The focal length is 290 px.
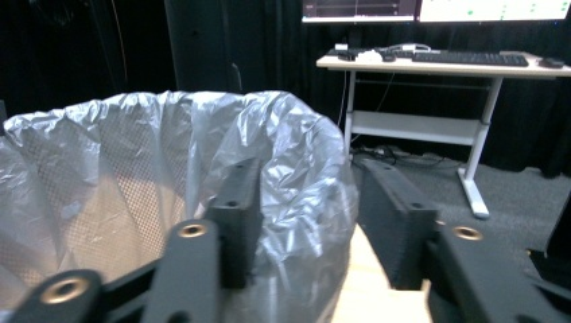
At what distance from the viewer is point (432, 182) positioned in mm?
1790

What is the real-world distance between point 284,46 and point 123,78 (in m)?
1.077

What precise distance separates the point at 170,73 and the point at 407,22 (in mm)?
1244

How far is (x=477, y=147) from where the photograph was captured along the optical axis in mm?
1647

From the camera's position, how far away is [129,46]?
1392 mm

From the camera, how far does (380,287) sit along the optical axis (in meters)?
0.393

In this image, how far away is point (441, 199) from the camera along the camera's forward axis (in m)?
1.634

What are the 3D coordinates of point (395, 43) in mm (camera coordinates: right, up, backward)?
(661, 706, -1749)

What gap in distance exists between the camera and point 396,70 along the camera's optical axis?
4.235 ft

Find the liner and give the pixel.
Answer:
(303, 195)

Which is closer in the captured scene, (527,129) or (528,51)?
(528,51)

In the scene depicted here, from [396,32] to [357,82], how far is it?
35.5 cm

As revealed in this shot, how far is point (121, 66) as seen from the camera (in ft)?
4.640

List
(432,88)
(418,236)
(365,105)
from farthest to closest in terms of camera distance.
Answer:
(365,105) → (432,88) → (418,236)

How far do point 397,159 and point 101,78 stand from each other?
183.7 centimetres

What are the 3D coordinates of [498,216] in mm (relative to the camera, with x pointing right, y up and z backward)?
(1093, -280, -1485)

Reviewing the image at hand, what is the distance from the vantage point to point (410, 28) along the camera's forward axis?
1.690 metres

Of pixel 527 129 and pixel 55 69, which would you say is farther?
pixel 527 129
